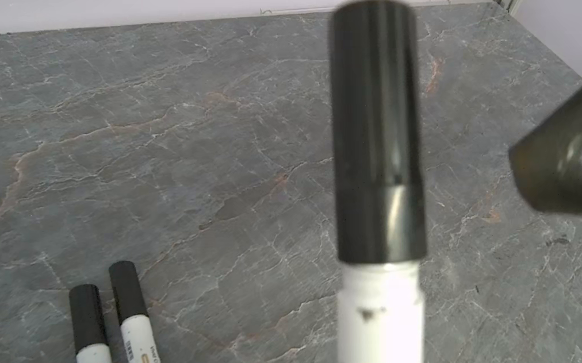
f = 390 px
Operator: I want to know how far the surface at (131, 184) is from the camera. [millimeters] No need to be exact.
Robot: 291 millimeters
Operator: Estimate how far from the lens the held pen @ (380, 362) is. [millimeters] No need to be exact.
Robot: 53 millimeters
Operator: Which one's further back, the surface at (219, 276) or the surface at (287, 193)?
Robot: the surface at (287, 193)
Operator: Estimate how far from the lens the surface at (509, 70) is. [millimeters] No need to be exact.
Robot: 460 millimeters
